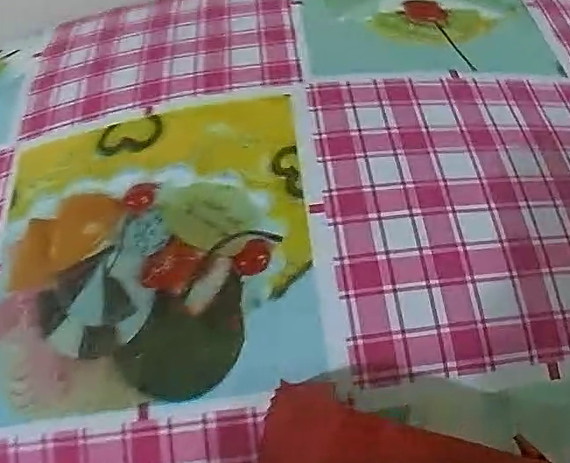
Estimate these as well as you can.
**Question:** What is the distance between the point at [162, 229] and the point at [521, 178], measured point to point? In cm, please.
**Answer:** Roughly 12.6 centimetres

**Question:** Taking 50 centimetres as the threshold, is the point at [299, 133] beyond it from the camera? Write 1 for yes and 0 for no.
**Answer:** 0

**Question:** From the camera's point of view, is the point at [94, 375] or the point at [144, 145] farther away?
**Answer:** The point at [144, 145]

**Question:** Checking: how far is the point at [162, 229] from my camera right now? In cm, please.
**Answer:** Roughly 17.8 centimetres

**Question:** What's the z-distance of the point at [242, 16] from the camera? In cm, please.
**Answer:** Roughly 24.3 centimetres

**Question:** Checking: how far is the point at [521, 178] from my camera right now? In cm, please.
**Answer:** Roughly 18.1 centimetres

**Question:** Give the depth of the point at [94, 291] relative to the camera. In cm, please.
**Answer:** Roughly 16.8 centimetres

